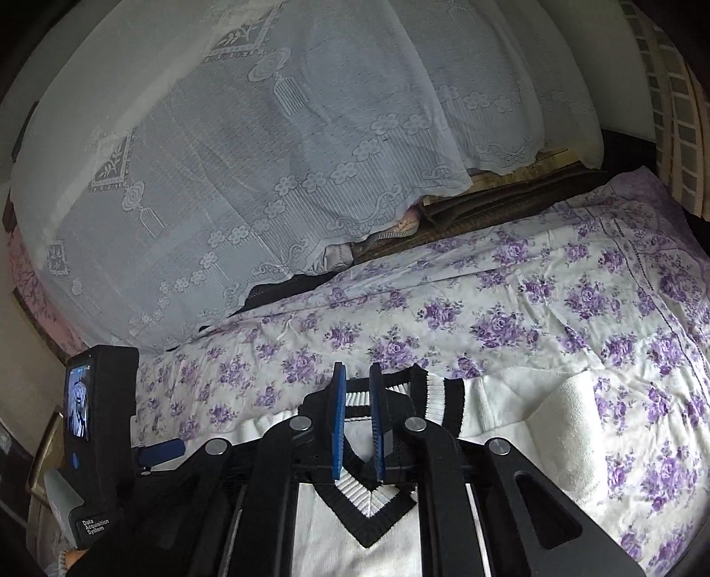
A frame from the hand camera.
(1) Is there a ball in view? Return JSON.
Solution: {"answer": false}
(2) Roughly how far is the surface at 368,281 from the surface at 442,445 in the actual scene? Report lengths in centimeters. Return JSON.
Solution: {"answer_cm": 41.3}
(3) Any collar in view? Return JSON.
Solution: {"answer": true}
